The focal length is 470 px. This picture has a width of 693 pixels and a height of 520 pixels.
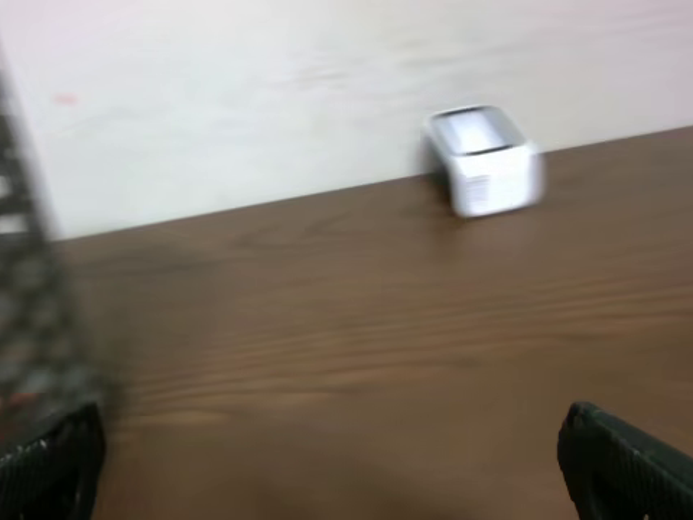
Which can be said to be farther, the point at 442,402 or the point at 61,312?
the point at 442,402

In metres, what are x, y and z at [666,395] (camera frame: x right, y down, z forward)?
(0.197, 0.083, 0.293)

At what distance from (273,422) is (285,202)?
1.148 feet

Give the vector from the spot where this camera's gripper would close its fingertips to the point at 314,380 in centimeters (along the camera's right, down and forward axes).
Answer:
(-1.9, 5.3, 24.1)

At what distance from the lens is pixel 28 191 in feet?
0.74

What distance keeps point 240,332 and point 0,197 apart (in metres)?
0.22

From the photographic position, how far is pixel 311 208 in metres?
0.58

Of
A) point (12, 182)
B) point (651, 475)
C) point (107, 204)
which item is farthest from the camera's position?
point (107, 204)

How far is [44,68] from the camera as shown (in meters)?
0.50

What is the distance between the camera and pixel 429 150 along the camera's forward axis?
2.038ft

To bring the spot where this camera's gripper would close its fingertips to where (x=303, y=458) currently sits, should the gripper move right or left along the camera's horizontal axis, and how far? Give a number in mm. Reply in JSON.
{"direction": "left", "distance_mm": 22}

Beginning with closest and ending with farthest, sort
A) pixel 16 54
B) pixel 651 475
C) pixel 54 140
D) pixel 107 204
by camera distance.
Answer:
pixel 651 475 < pixel 16 54 < pixel 54 140 < pixel 107 204

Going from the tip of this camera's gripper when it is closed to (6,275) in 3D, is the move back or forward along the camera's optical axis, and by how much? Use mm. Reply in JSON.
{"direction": "forward", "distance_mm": 110}

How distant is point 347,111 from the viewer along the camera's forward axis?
1.901 ft

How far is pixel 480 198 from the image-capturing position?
0.49 m

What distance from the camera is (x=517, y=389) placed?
31.0 centimetres

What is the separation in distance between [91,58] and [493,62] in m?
0.47

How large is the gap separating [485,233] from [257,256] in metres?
0.24

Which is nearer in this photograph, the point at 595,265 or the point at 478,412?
the point at 478,412

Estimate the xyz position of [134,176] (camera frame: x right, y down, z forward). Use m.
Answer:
(-0.263, -0.103, 0.572)

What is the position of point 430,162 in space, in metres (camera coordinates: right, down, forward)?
(0.112, -0.130, 0.630)

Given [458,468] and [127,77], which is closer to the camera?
[458,468]

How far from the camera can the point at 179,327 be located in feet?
1.33

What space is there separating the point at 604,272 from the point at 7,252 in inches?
16.64

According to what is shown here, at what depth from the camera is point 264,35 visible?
0.52m

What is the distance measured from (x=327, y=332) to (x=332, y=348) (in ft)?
0.06

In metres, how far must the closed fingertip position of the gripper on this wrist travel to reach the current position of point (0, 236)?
0.19
